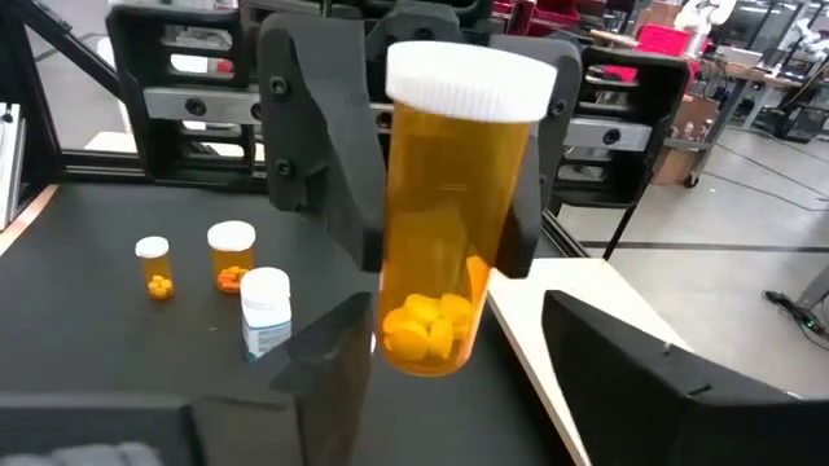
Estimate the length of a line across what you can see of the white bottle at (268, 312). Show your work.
Physical span: about 3.9 cm
Edge pixels: (243, 314), (290, 311)
Span in the image = sqrt((290 - 243)^2 + (314 - 311)^2) = 47 px
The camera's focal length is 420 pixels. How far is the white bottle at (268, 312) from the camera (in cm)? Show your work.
Depth = focal length * physical span / span in the image = 420 * 3.9 / 47 = 34.9 cm
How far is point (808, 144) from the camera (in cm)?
515.9
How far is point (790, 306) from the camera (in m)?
2.171
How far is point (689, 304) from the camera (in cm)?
207.4
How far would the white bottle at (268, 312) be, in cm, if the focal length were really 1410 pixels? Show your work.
Depth = focal length * physical span / span in the image = 1410 * 3.9 / 47 = 117.0 cm
